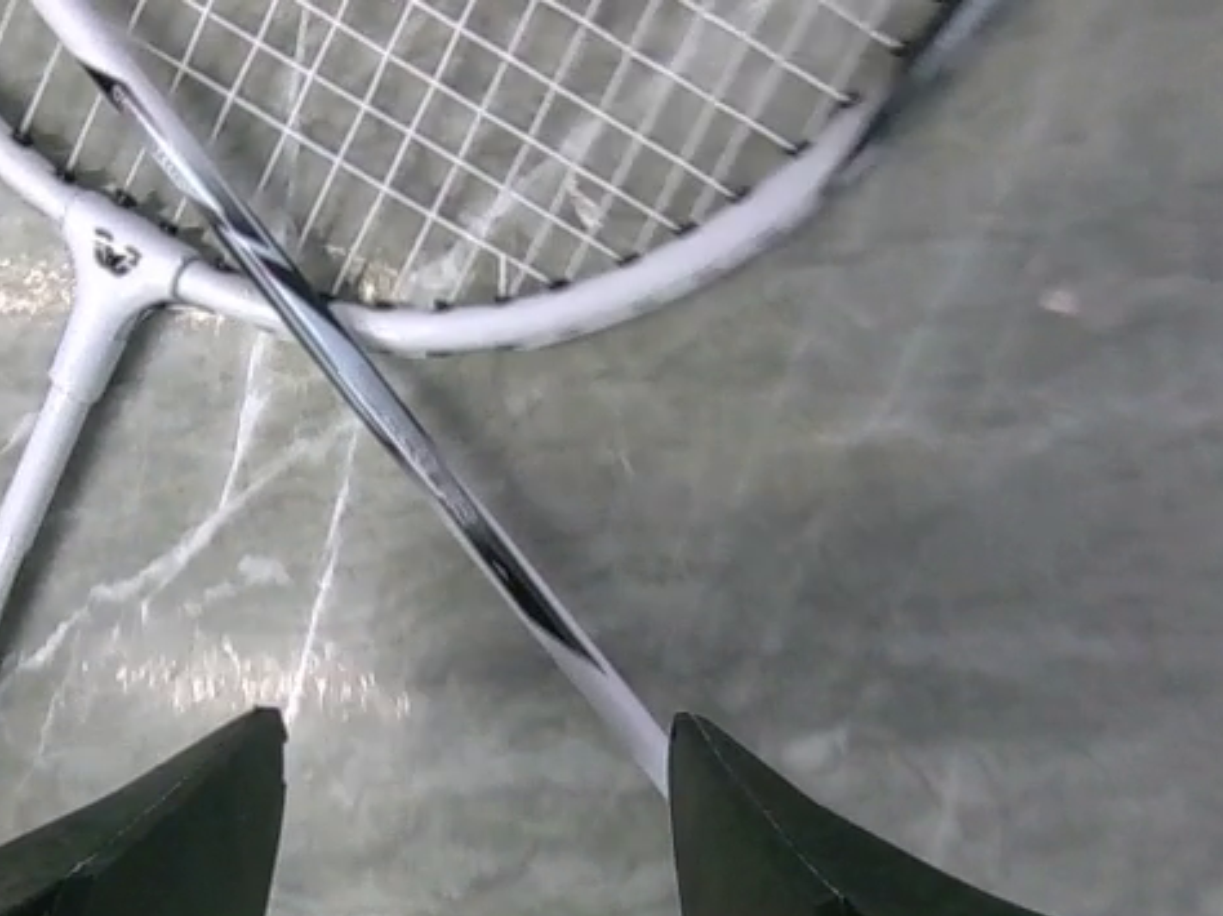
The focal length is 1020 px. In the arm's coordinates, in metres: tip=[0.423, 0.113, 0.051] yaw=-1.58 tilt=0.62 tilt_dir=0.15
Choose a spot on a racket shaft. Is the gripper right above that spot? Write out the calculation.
Racket shaft: pixel (514, 587)
Going straight down, the gripper lands at: (505, 661)
Error right in the image ≈ 0.004 m
Error up in the image ≈ 0.018 m
Image right, in the arm's axes = (cos(yaw), sin(yaw)) = (cos(-1.58), sin(-1.58)) = (-0.009, -1.000)
Image up, in the arm's axes = (-sin(yaw), cos(yaw)) = (1.000, -0.009)
Move = error right · image right + error up · image up = 0.004 · (-0.009, -1.000) + 0.018 · (1.000, -0.009) = (0.018, -0.004) m
Goal = tip + move = (0.423, 0.113) + (0.018, -0.004) = (0.441, 0.109) m
Length of the move = √(0.018² + (-0.004)²) = 0.018 m
Lined up (within 0.02 m)? 0.018 < 0.02, so yes
